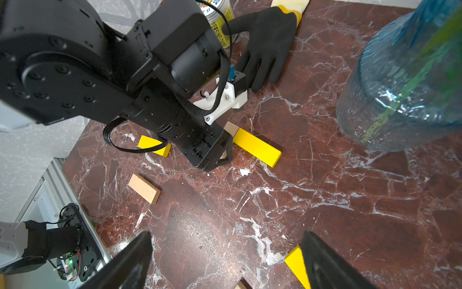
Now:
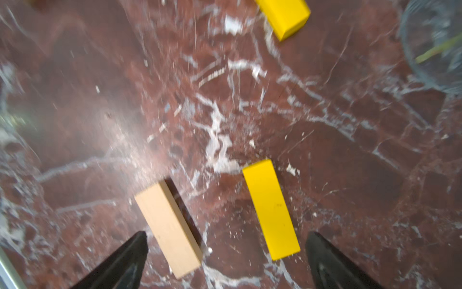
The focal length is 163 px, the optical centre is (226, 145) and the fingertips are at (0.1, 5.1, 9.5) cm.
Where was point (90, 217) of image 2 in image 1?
out of view
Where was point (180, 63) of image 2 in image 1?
[226, 203]
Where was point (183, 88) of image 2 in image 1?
[232, 216]
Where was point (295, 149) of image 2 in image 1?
[314, 231]
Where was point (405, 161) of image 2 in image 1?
[406, 211]
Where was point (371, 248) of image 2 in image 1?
out of view
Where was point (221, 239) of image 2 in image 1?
out of view
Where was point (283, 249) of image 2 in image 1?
out of view
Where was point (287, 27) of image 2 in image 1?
[272, 163]
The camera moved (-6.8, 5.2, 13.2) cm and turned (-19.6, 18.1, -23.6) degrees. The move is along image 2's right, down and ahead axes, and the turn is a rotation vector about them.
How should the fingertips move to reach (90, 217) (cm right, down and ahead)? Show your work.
Same point in image 1: out of view, so can't triangulate
Depth ~ 17.8 cm
Right of the camera ~ -14.9 cm
Down from the camera ~ 7.5 cm
Offset = (right, down, depth) - fingertips = (-14.9, 7.5, 17.8) - (0.1, 5.1, 9.5) = (-15.0, 2.4, 8.3) cm
Between the fingers? no
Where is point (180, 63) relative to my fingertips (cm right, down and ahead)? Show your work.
Same point in image 1: (226, 203)
Lens distortion: small, but non-square pixels can throw off triangulation
Depth ~ 17.4 cm
Right of the camera ~ -4.9 cm
Down from the camera ~ -8.1 cm
Offset = (right, down, depth) - fingertips = (-4.9, -8.1, 17.4) - (0.1, 5.1, 9.5) = (-5.0, -13.2, 7.9) cm
Between the fingers? no
